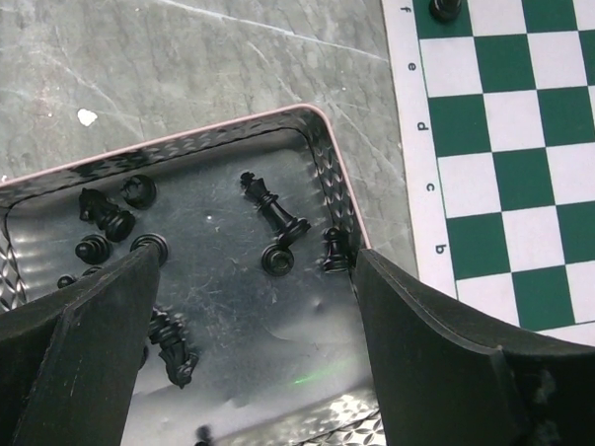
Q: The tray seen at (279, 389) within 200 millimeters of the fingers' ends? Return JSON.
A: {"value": true}
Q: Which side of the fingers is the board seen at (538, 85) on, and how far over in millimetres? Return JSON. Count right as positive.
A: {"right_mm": 175}
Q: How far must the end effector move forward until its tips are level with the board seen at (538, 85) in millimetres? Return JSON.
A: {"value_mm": 152}
